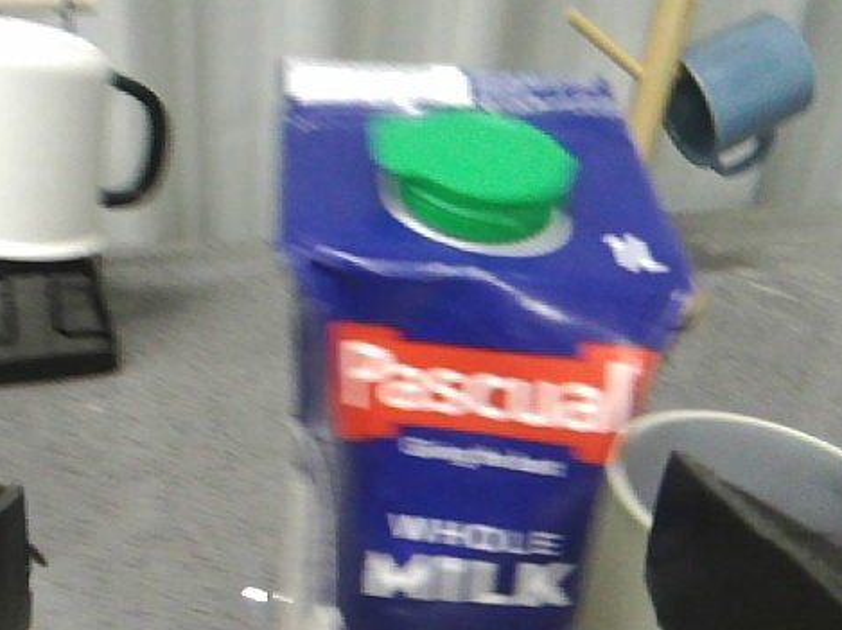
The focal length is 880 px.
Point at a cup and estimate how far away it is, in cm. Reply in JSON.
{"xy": [0, 101], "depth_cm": 35.4}
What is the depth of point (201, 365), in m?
0.47
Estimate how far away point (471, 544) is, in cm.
16.2
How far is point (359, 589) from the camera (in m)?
0.17
